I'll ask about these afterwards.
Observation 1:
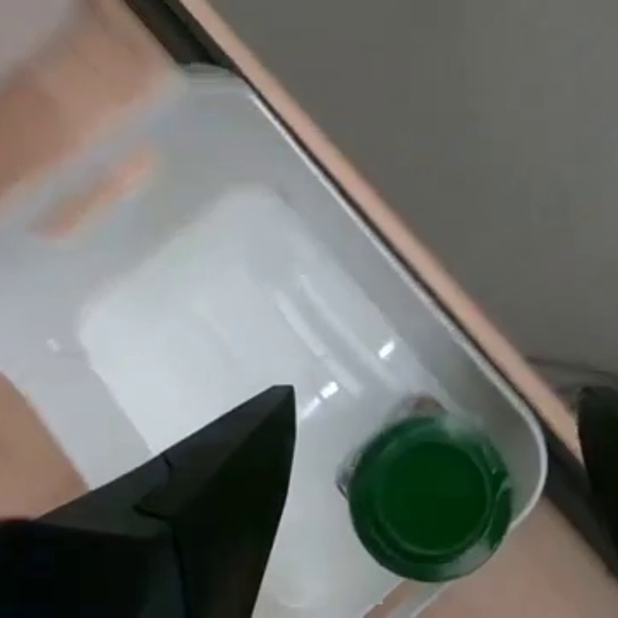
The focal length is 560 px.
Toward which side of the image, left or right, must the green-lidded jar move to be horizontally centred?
left
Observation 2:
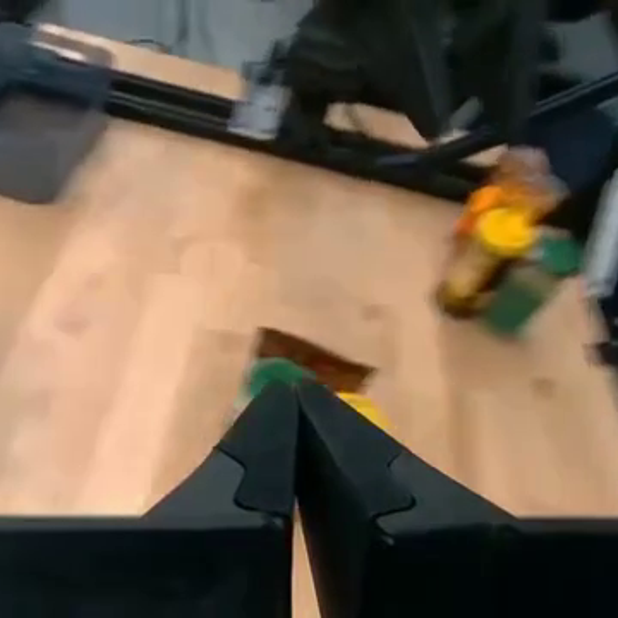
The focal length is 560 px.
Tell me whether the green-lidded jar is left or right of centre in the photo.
right
